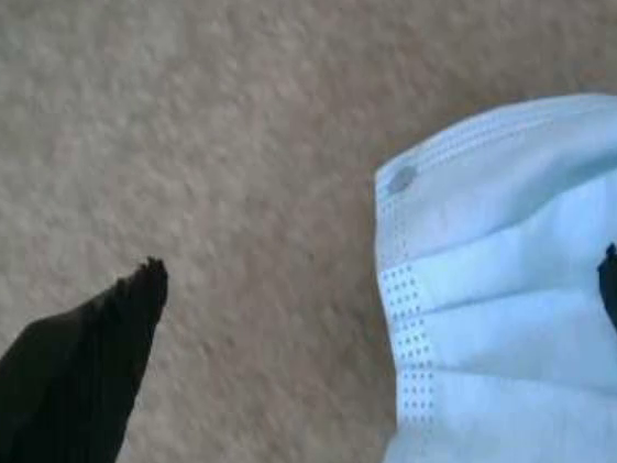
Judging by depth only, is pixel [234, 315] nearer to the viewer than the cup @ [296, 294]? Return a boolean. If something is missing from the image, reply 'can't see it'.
can't see it
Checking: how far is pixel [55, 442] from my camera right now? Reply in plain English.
Close to 80 mm.
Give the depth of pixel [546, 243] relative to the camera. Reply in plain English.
Pixel [546, 243] sits about 123 mm away.
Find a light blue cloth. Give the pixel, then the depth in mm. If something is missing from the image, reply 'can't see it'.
[573, 323], 125 mm
